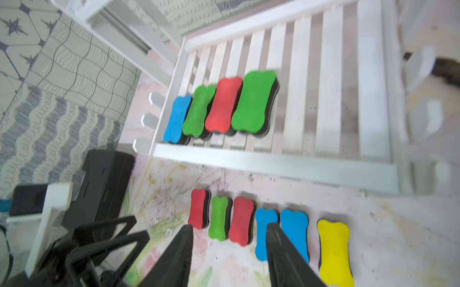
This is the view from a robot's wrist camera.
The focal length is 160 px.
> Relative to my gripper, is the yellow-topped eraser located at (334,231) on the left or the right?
right
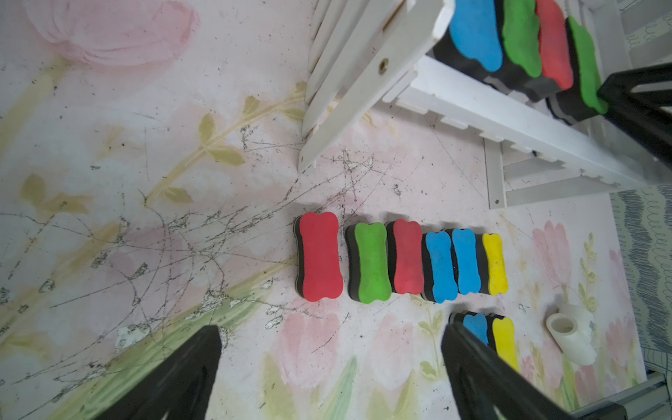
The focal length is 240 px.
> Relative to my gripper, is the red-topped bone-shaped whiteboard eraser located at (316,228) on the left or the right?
left
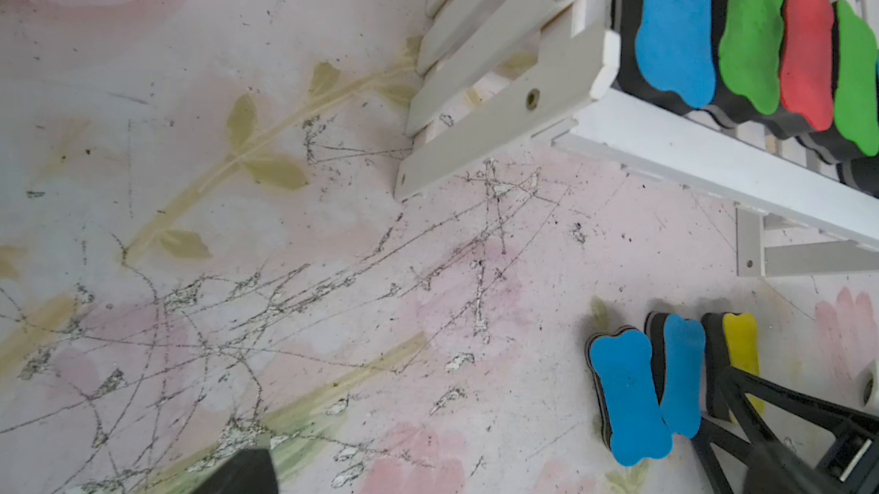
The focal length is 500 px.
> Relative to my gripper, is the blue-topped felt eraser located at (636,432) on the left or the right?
right
